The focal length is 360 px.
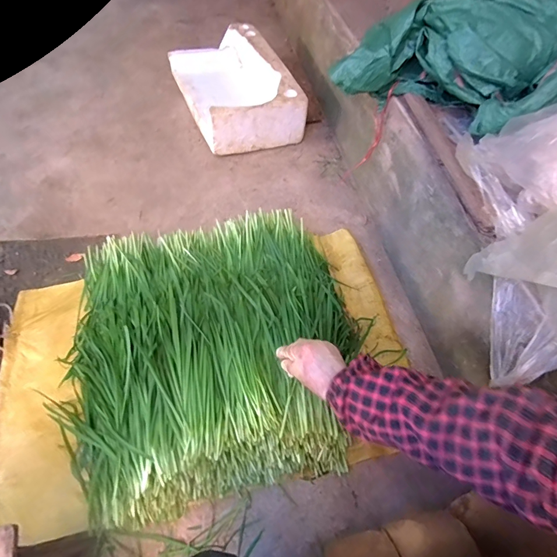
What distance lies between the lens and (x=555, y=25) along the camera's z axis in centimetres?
70.0

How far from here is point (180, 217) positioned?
42.97 inches

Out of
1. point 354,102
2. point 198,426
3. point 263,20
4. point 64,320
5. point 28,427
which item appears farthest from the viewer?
point 263,20

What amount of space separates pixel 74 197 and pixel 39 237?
175 millimetres

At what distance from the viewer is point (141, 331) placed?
708 mm

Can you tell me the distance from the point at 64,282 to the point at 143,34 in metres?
1.467

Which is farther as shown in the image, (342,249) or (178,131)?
(178,131)

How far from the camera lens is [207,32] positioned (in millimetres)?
1807

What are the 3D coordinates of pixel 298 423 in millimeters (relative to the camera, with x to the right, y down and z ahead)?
(34, 246, 603)

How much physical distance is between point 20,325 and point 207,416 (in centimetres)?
60.7

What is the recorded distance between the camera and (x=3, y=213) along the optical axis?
106.6 centimetres

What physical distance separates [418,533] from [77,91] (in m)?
1.754

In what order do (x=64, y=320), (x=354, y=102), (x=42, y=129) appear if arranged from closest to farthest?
(x=64, y=320) → (x=354, y=102) → (x=42, y=129)

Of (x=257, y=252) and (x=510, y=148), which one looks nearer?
(x=510, y=148)

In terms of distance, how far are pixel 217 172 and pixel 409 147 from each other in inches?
24.65

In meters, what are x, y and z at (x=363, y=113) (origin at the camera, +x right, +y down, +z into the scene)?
(0.254, -0.495, 1.069)

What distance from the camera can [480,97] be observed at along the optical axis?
73.9 centimetres

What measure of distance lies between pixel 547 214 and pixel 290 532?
68.7 centimetres

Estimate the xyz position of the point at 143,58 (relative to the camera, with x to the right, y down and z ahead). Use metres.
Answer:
(-0.634, -1.030, 1.670)

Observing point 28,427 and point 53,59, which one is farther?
point 53,59

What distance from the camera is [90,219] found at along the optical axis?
107.2 centimetres

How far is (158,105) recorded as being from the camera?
1.420 metres

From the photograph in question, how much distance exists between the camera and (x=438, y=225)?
0.783 metres
